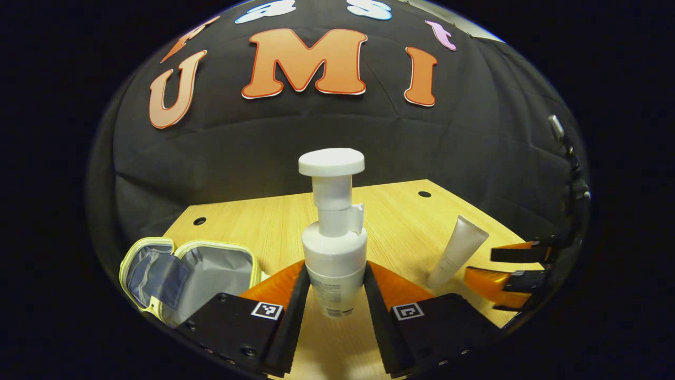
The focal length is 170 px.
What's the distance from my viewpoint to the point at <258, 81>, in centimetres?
About 34.6 centimetres

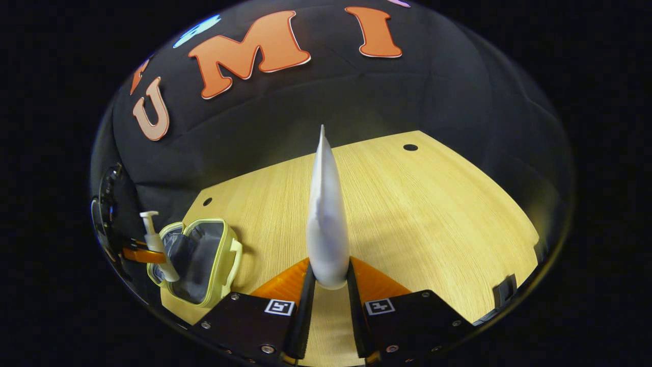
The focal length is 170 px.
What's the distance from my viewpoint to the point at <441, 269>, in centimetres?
About 19.5 centimetres

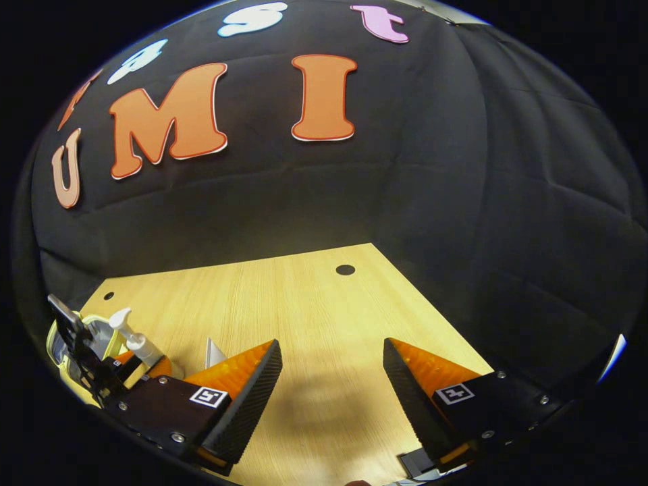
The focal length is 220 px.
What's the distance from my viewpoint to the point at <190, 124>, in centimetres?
About 36.5 centimetres

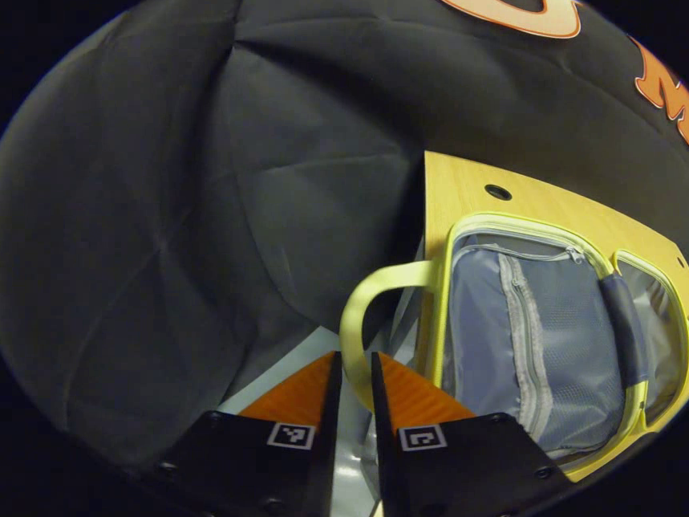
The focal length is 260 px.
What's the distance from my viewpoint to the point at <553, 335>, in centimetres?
About 15.6 centimetres

